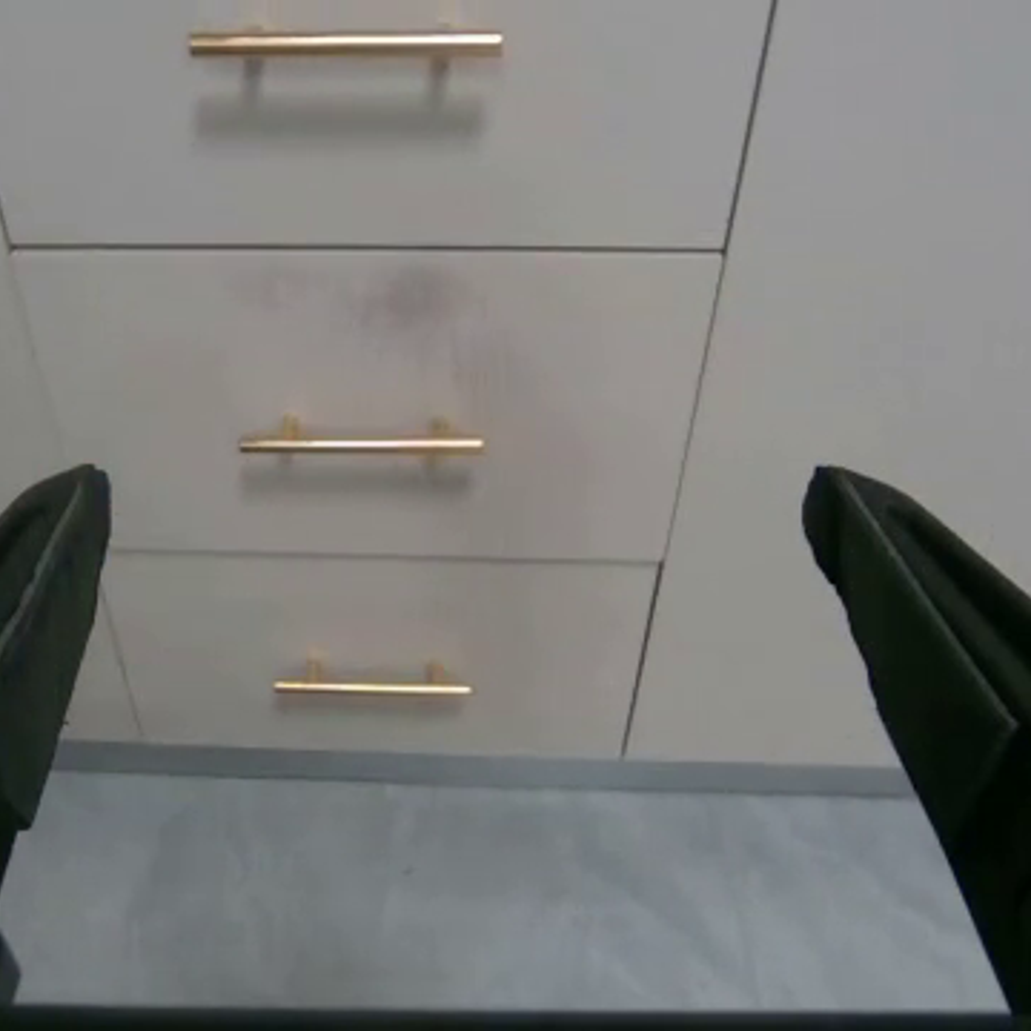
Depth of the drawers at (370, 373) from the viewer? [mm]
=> 580 mm.
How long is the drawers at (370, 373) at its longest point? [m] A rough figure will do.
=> 0.40 m.
